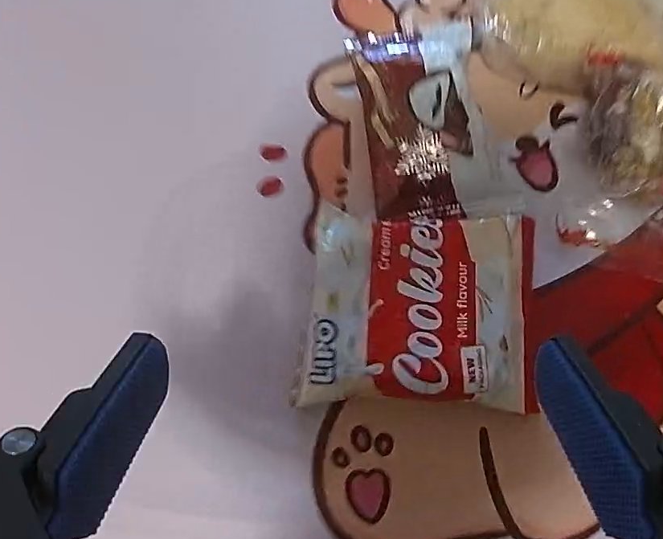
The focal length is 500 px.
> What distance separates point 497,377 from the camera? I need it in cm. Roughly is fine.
Somewhere near 15 cm.
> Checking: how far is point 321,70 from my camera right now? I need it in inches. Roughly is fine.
About 8 in.
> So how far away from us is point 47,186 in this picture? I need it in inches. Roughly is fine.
About 7 in.
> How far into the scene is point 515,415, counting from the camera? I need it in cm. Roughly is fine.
Its depth is about 16 cm.
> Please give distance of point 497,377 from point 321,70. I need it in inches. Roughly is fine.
Close to 5 in.
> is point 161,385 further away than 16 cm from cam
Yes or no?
no
